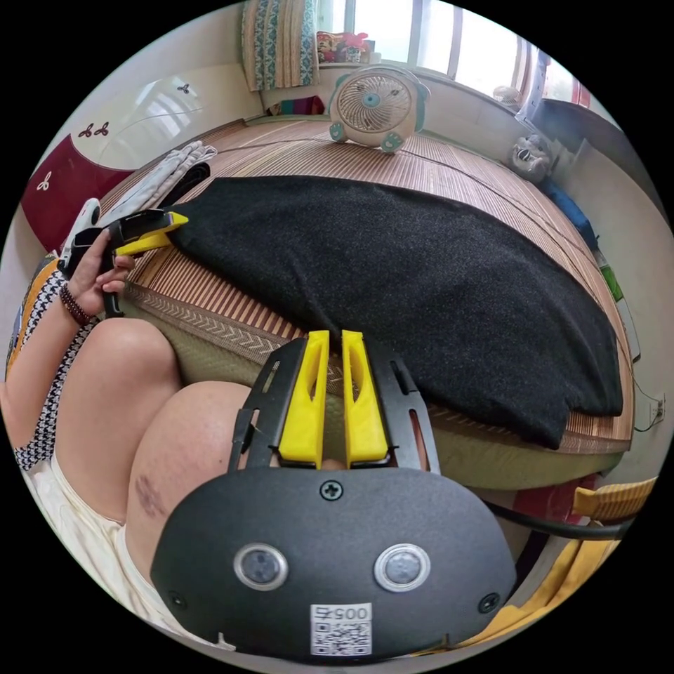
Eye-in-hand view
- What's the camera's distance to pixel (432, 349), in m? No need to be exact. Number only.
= 0.18
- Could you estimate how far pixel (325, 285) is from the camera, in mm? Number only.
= 214
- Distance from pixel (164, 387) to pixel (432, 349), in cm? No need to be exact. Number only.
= 33
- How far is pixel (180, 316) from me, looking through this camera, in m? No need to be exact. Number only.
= 0.21
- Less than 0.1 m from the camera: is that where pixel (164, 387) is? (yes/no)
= no
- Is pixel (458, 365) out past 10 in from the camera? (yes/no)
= no
